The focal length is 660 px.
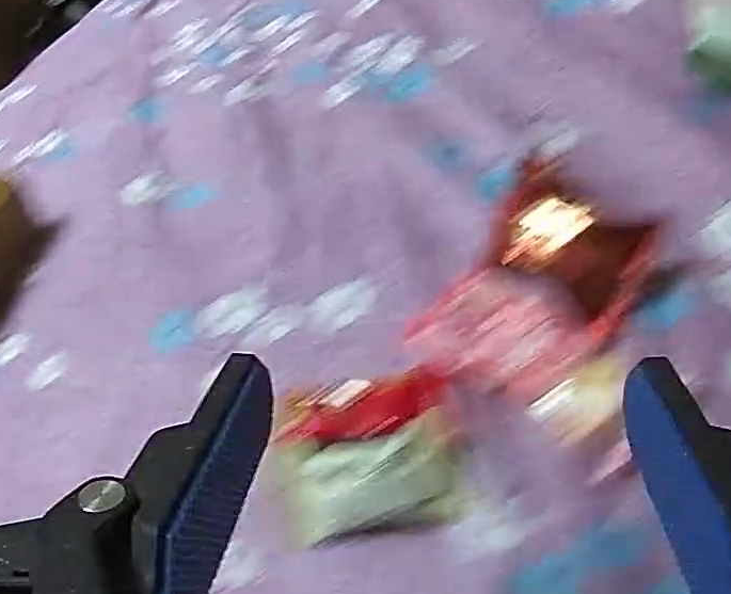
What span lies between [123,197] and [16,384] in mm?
131

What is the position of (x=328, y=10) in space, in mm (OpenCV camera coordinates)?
(-32, -213, 458)

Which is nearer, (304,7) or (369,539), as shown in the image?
(369,539)

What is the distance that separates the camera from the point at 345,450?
0.675ft

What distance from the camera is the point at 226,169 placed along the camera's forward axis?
14.00 inches

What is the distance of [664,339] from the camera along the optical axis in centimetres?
21.3

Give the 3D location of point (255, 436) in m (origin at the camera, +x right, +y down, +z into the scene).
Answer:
(-0.019, 0.025, 0.112)

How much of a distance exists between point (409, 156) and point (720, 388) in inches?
7.27

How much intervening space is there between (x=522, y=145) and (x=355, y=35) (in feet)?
0.582

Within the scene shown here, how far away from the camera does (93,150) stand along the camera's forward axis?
0.423 metres

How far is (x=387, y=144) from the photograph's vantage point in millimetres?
325

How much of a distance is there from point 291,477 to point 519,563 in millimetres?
84

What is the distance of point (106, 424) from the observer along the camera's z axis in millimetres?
264

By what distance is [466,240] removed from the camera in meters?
0.271

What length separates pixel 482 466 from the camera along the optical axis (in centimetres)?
20.6

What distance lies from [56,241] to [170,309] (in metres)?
0.123

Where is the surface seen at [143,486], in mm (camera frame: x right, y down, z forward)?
(-31, 27, 86)

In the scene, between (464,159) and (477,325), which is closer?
(477,325)

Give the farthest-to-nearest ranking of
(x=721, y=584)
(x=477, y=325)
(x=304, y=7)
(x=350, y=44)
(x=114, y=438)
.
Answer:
(x=304, y=7), (x=350, y=44), (x=114, y=438), (x=477, y=325), (x=721, y=584)

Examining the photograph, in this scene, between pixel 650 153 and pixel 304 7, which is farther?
pixel 304 7

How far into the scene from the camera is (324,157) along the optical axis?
0.334 meters

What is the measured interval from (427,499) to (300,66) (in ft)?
0.992

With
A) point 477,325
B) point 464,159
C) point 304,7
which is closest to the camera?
point 477,325
